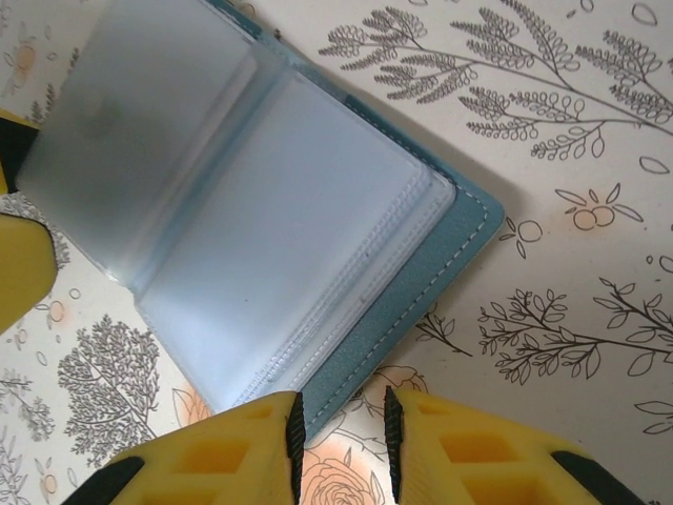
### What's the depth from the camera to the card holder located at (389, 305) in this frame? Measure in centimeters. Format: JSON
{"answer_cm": 10.7}

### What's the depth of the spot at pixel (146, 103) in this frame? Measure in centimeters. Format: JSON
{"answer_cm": 13.9}

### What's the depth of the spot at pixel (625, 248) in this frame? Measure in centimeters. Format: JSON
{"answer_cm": 9.7}

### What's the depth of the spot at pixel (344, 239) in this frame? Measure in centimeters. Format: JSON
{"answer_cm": 11.2}

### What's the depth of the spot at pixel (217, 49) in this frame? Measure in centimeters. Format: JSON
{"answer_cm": 13.2}

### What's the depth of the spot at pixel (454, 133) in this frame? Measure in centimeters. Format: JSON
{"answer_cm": 11.4}

